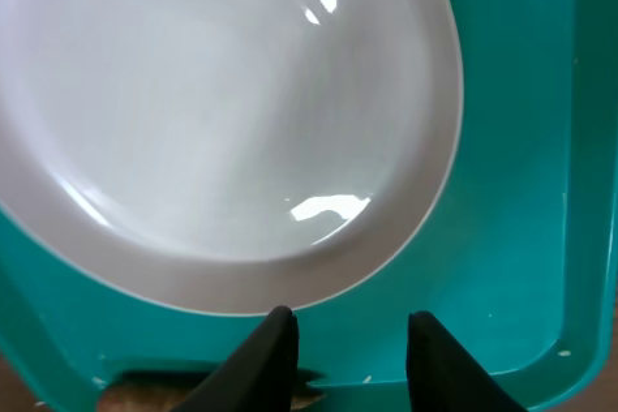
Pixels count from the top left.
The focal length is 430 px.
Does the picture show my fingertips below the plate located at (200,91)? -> yes
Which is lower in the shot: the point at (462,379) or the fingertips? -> the point at (462,379)
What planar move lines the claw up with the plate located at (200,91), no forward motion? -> left 56 mm, up 32 mm
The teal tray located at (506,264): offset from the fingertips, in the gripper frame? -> right 70 mm, down 47 mm, forward 84 mm
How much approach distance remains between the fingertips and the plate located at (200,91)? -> 84 mm
